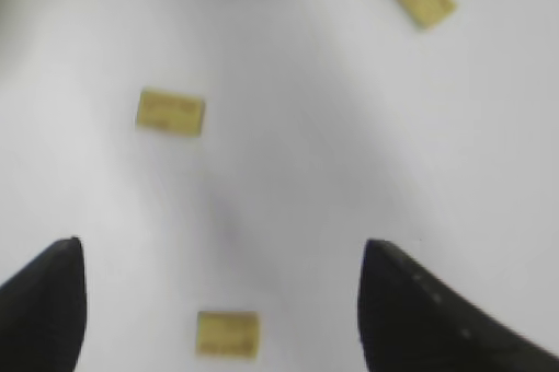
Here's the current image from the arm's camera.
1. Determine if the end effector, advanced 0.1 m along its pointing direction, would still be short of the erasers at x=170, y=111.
yes
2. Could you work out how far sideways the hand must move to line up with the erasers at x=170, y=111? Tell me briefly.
About 0.02 m left, I think.
